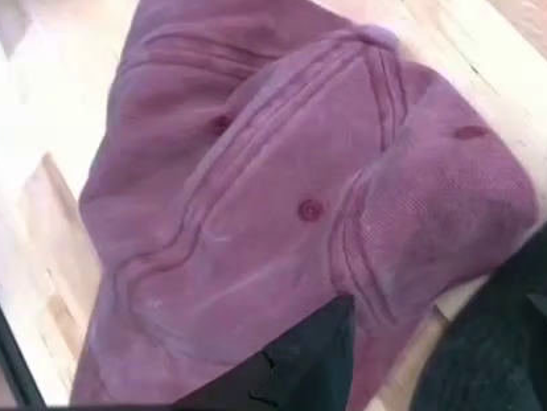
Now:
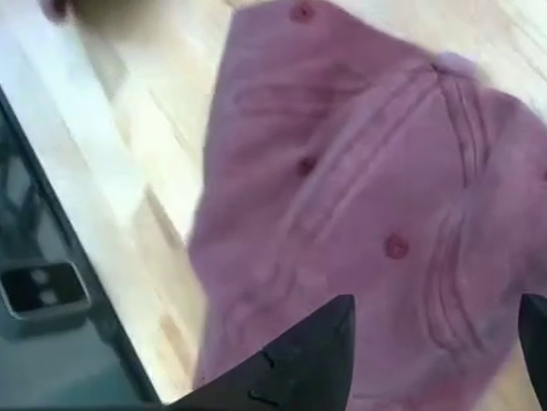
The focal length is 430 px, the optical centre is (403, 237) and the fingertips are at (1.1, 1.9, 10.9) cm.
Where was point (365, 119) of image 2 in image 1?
[286, 81]
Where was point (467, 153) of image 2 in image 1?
[386, 119]
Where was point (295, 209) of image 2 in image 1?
[205, 166]
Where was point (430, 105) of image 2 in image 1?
[352, 71]
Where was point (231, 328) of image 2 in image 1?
[122, 286]
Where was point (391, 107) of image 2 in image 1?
[313, 71]
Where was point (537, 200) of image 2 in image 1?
[445, 153]
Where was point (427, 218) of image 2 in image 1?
[342, 181]
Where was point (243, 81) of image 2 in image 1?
[158, 30]
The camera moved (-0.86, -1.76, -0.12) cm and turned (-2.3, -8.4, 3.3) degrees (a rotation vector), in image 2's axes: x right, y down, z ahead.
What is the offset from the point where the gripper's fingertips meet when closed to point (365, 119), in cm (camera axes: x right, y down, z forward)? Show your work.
Same point in image 1: (286, 81)
Lens distortion: small
Corrected for the turn = (286, 81) rotated by (2.3, 8.4, -3.3) degrees = (341, 71)
Parallax in y = 71 - 119 = -48 px
Pixels from centre = 71 - 237 = -166 px
Depth = (focal length · move down - pixels from centre · move ahead) / parallax = (430 · (-1.76) - (-166) · (-0.12)) / (-48) = (-756.8 - 19.92) / (-48) = -776.72 / (-48) = 16.2 cm
Right of the camera = (x - centre x) · depth / focal length = (365 - 403) · 16.2 / 430 = -1.4 cm
Down from the camera = (y - centre y) · depth / focal length = (119 - 237) · 16.2 / 430 = -4.4 cm
Offset = (right, down, depth) - fingertips = (-1.4, -4.4, 16.2) - (1.1, 1.9, 10.9) = (-2.5, -6.3, 5.3) cm
Between the fingers? no
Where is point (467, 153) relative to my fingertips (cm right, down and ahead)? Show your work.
Same point in image 1: (386, 119)
Lens distortion: small
Corrected for the turn = (386, 119) rotated by (2.3, 8.4, -3.3) degrees = (442, 99)
Parallax in y = 99 - 153 = -54 px
Pixels from centre = 99 - 237 = -138 px
Depth = (focal length · move down - pixels from centre · move ahead) / parallax = (430 · (-1.76) - (-138) · (-0.12)) / (-54) = (-756.8 - 16.56) / (-54) = -773.36 / (-54) = 14.3 cm
Right of the camera = (x - centre x) · depth / focal length = (467 - 403) · 14.3 / 430 = 2.1 cm
Down from the camera = (y - centre y) · depth / focal length = (153 - 237) · 14.3 / 430 = -2.8 cm
Offset = (right, down, depth) - fingertips = (2.1, -2.8, 14.3) - (1.1, 1.9, 10.9) = (1.0, -4.7, 3.4) cm
Between the fingers? no
